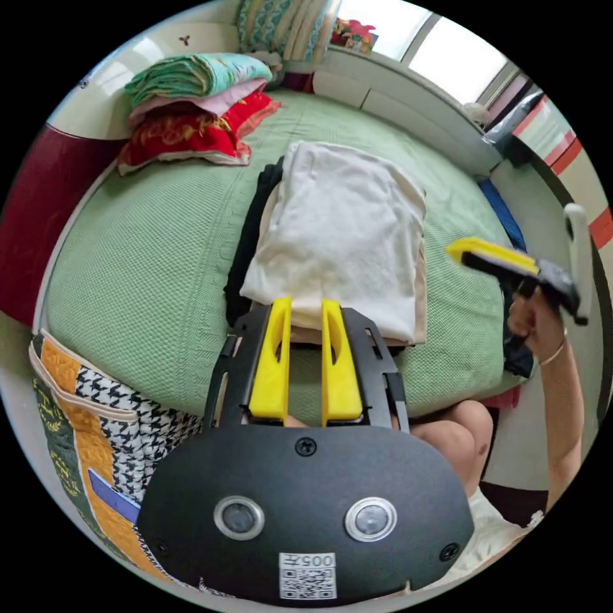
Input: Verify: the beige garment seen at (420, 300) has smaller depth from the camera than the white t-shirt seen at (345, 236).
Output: no
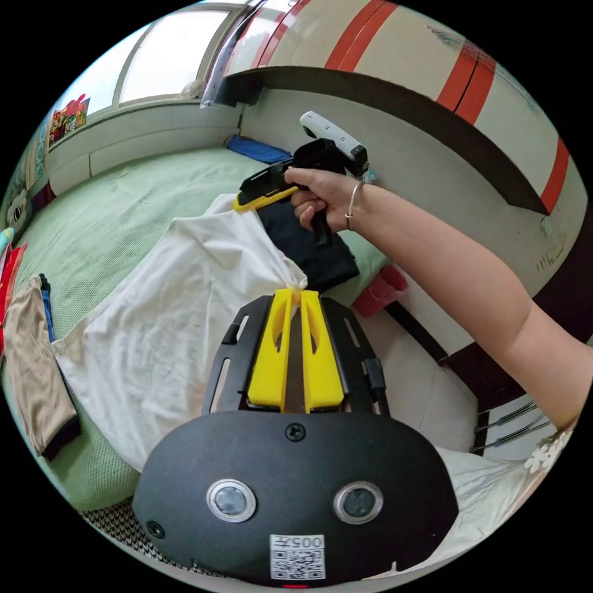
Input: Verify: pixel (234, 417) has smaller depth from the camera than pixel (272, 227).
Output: yes
